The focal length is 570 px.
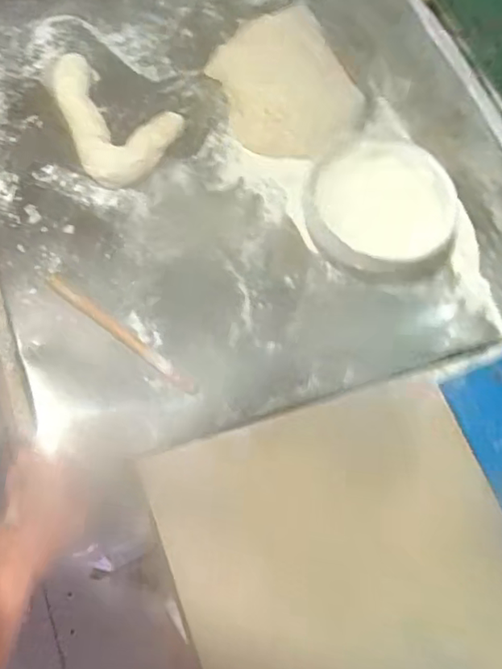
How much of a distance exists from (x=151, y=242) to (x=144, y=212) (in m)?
0.048

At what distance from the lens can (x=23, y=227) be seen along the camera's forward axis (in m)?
0.678

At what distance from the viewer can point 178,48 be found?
2.778 feet

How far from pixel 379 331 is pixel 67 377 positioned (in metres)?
0.408

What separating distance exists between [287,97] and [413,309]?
1.098 ft

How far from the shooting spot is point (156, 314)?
700 millimetres

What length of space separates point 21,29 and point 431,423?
2.586 ft

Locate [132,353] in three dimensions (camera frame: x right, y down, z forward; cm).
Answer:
(-15.4, 2.2, 66.7)

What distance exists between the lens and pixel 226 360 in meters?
0.703

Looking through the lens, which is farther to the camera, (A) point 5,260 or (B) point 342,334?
(B) point 342,334

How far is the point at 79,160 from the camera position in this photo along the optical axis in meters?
0.723

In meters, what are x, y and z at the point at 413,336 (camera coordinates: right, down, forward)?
(0.190, 0.001, 0.808)

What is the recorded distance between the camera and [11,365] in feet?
2.295

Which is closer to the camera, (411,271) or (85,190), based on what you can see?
(85,190)

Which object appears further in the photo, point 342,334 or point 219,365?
point 342,334

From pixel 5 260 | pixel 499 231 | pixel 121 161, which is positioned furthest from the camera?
pixel 499 231

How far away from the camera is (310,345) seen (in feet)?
2.460

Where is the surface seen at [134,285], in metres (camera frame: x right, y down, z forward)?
(-0.159, -0.064, 0.705)

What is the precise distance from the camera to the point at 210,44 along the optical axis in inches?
34.18

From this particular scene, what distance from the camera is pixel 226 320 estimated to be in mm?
717

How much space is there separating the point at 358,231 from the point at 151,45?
0.420 meters

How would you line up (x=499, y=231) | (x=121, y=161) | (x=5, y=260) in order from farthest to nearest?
(x=499, y=231) > (x=121, y=161) > (x=5, y=260)

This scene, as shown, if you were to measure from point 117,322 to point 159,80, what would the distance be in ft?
1.281
